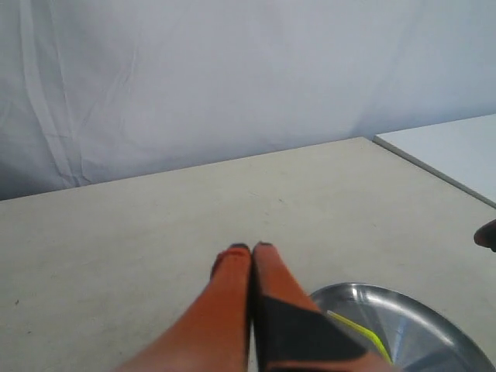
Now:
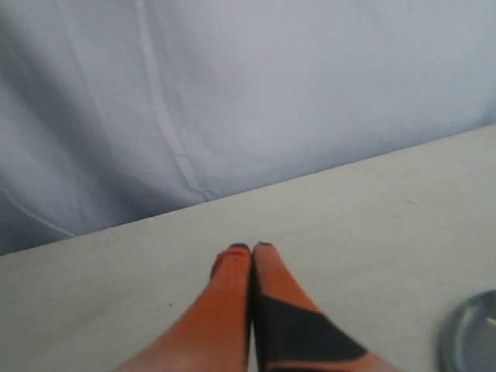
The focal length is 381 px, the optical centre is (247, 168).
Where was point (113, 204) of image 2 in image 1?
out of view
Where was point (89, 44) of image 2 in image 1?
out of view
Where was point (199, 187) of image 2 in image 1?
[71, 172]
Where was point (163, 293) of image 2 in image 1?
[13, 289]
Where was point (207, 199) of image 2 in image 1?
[78, 184]
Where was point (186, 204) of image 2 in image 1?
[51, 188]
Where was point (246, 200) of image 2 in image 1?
[123, 189]
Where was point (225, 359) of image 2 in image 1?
on the gripper
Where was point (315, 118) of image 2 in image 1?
[204, 112]
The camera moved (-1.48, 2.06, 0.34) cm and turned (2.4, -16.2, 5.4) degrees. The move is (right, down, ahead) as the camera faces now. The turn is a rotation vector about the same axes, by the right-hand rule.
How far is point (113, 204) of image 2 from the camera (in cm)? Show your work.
Same point in image 1: out of view, so can't triangulate
Depth by eye ≈ 75.4 cm
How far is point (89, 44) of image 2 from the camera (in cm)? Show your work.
Same point in image 1: out of view, so can't triangulate
Depth by eye ≈ 61.2 cm
